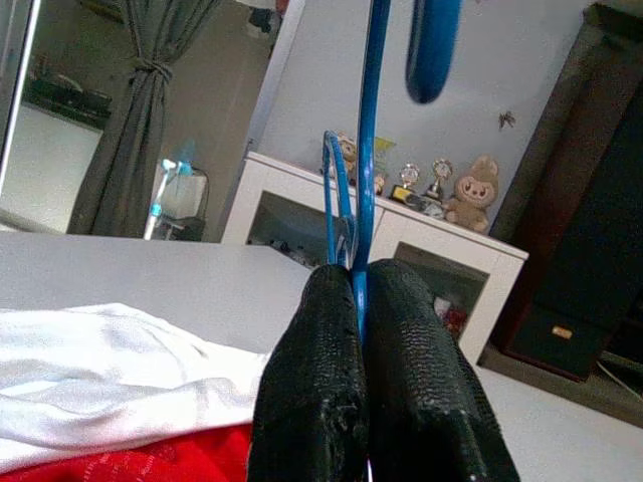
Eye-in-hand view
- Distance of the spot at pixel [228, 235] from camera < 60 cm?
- no
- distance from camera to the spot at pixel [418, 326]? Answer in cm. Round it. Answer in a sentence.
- The spot at pixel [418, 326] sits 7 cm from the camera.
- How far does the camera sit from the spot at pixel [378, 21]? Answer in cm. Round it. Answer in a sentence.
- Measured from the camera, the spot at pixel [378, 21] is 7 cm away.
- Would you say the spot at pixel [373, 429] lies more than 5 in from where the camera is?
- no
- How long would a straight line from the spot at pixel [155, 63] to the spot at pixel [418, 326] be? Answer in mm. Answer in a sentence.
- The Euclidean distance from the spot at pixel [155, 63] to the spot at pixel [418, 326] measures 1481 mm.
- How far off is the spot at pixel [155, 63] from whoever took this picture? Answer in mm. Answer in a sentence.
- The camera sees the spot at pixel [155, 63] at a depth of 1312 mm.
